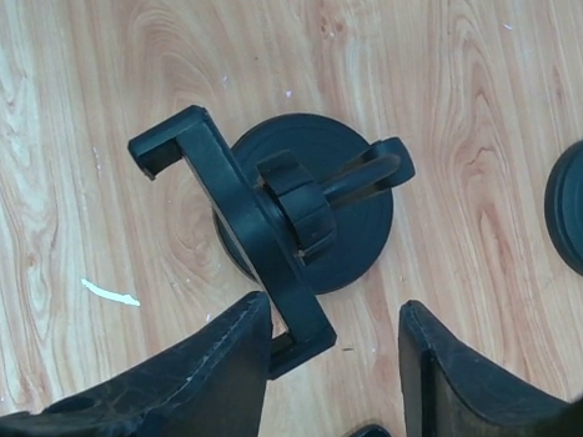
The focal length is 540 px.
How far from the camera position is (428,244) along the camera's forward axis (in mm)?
356

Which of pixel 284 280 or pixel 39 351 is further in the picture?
pixel 39 351

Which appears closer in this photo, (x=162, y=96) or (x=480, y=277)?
(x=162, y=96)

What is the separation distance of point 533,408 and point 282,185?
0.305 feet

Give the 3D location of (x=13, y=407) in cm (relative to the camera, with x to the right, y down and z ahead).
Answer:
(-14.9, 10.3, 30.4)

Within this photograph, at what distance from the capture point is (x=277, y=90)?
1.138 feet

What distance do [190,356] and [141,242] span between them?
23.4 centimetres

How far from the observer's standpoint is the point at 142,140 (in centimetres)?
14.5

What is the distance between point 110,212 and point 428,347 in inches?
10.25

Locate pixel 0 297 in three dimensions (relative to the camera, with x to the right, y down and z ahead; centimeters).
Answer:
(-15.6, 4.4, 30.8)

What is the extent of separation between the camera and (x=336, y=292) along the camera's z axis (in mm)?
341

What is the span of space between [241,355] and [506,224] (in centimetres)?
30.2

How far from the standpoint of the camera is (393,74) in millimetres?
362

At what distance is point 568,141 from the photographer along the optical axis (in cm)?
38.4

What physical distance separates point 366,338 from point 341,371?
0.026 m

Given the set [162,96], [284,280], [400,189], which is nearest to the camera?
[284,280]

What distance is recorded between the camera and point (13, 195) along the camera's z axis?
12.36 inches

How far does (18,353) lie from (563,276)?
356mm

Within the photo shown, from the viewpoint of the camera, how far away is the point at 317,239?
0.153 meters

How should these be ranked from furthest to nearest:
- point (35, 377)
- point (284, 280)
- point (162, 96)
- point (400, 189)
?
point (400, 189) → point (162, 96) → point (35, 377) → point (284, 280)

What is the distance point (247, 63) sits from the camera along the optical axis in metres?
0.345

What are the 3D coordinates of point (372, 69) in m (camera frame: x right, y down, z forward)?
(0.055, -0.100, 0.360)

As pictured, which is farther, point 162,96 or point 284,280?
point 162,96
